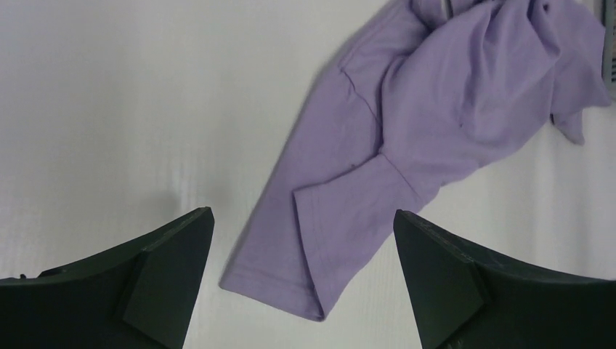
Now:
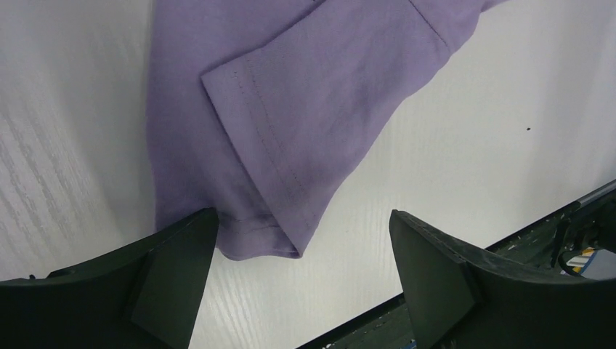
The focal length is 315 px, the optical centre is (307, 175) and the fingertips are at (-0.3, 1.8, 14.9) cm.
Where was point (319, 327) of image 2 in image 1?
out of view
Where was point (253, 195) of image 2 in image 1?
[301, 269]
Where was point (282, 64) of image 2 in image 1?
[333, 193]
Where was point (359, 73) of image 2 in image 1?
[373, 206]
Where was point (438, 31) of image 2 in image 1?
[416, 192]
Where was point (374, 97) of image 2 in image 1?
[379, 222]
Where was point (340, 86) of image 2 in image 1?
[361, 212]
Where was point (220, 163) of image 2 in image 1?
[287, 243]
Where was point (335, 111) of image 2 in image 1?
[357, 226]
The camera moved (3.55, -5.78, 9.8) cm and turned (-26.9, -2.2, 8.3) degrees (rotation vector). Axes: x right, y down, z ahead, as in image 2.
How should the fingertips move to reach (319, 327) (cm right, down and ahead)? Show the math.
Same point in image 1: out of view, so can't triangulate
Depth by eye ≈ 22.3 cm
Right of the camera = (x - centre x) * depth / focal length = (319 - 307) * 22.3 / 315 = 0.8 cm
Down from the camera = (y - centre y) * depth / focal length = (327 - 175) * 22.3 / 315 = 10.8 cm
From the fingertips = (right, down, depth) - fingertips = (0.8, 10.8, 22.3) - (-0.3, 1.8, 14.9) = (1.1, 9.0, 7.4) cm
Would closing now pinch that exact spot? no
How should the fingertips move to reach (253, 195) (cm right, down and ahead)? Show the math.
Same point in image 1: (301, 269)
Lens distortion: small
Without the rotation = (301, 269) rotated by (26.9, 2.2, -8.3) degrees = (316, 117)
Disparity in y = 117 - 195 = -78 px
Pixels from centre = 117 - 175 = -58 px
Depth = (focal length * move down - pixels from centre * move ahead) / disparity = (315 * (-5.78) - (-58) * 9.8) / (-78) = (-1820.7 - (-568.4)) / (-78) = -1252.3 / (-78) = 16.1 cm
Right of the camera = (x - centre x) * depth / focal length = (253 - 307) * 16.1 / 315 = -2.8 cm
Down from the camera = (y - centre y) * depth / focal length = (195 - 175) * 16.1 / 315 = 1.0 cm
From the fingertips = (right, down, depth) - fingertips = (-2.8, 1.0, 16.1) - (-0.3, 1.8, 14.9) = (-2.5, -0.8, 1.2) cm
Would closing now pinch that exact spot? maybe
